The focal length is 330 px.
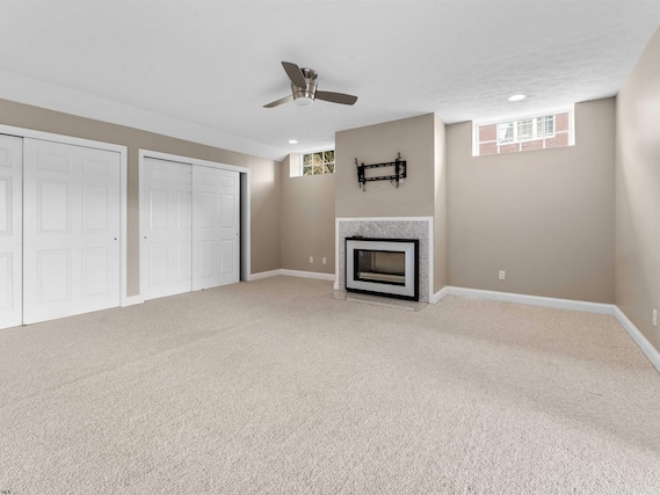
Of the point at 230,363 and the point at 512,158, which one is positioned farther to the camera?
the point at 512,158

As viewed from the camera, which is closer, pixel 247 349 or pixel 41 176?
pixel 247 349

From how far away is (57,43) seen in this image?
2.64 m

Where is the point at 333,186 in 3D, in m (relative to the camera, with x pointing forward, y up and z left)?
(6.14, 1.15, -0.07)

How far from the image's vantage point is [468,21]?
2.36 metres

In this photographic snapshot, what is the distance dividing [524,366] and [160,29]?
12.0 feet

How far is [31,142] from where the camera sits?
11.5 feet

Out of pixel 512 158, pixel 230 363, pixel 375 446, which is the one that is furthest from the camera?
pixel 512 158

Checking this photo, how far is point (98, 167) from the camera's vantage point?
403 centimetres

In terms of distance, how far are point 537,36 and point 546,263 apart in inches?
108

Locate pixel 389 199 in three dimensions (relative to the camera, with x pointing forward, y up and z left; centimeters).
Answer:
(473, 68, -85)

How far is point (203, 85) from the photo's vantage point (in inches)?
135

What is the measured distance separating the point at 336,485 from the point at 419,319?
8.36ft

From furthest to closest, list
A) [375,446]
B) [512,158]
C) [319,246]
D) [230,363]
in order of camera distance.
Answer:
[319,246] > [512,158] > [230,363] > [375,446]

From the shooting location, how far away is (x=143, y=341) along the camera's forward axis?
301 cm

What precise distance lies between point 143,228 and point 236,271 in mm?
1843

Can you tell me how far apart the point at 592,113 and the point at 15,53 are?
582 centimetres

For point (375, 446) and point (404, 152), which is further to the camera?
point (404, 152)

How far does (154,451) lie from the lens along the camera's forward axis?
1.52m

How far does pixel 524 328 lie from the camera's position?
3320 mm

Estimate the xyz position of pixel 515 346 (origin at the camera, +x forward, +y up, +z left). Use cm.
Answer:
(285, -85, -161)

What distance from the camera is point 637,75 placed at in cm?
289

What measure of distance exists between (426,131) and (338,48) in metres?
2.06
